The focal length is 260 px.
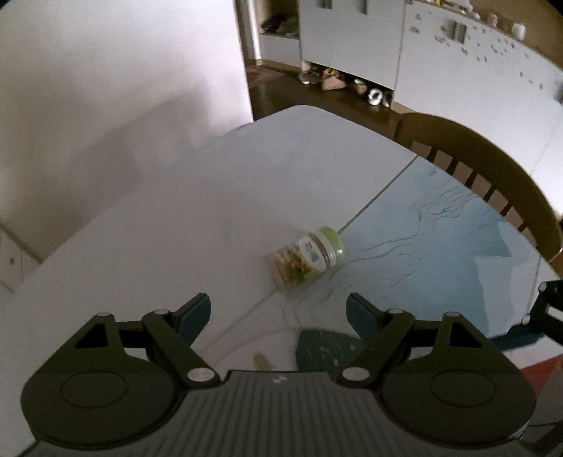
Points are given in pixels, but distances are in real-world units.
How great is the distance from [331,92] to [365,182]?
2107 mm

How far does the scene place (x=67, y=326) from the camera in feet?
0.885

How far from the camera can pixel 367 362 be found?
64 mm

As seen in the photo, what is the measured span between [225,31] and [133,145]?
62.3 centimetres

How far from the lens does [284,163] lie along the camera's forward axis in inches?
16.15

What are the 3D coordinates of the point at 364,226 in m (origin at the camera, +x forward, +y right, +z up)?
(0.330, 0.112, 0.009)

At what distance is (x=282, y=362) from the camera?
0.245 m

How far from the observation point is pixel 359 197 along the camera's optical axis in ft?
1.178

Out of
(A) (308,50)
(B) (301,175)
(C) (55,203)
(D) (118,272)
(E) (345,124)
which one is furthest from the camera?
(A) (308,50)

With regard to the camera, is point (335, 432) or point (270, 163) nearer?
point (335, 432)

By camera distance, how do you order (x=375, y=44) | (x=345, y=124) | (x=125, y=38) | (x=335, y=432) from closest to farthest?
(x=335, y=432)
(x=345, y=124)
(x=125, y=38)
(x=375, y=44)

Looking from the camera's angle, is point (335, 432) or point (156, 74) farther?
point (156, 74)

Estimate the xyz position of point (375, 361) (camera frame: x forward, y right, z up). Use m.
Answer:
(0.064, 0.027, -0.036)

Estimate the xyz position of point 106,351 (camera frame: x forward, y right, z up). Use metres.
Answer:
(0.062, -0.053, -0.036)

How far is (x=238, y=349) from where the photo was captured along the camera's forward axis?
256 mm

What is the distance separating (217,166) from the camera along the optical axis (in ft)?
1.373

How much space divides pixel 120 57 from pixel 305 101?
5.355ft

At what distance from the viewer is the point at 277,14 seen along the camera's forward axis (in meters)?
2.107

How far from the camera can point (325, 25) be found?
5.474ft

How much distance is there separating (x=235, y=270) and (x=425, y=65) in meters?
1.906

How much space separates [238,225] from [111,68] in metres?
0.855

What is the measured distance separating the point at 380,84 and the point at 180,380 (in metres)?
2.250

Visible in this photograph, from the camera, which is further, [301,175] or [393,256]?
[301,175]
